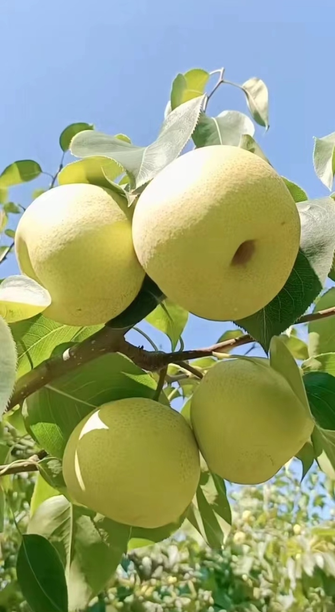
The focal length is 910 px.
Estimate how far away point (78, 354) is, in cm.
51.9
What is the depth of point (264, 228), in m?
0.444
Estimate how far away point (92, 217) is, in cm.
47.3
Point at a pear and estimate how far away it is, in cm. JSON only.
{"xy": [217, 232], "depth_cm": 43.3}
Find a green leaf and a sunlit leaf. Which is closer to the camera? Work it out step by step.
Green leaf: at (81, 398), depth ≈ 56.7 cm
Sunlit leaf: at (144, 155), depth ≈ 48.1 cm
Compare the depths: 48.1 < 56.7
Answer: sunlit leaf
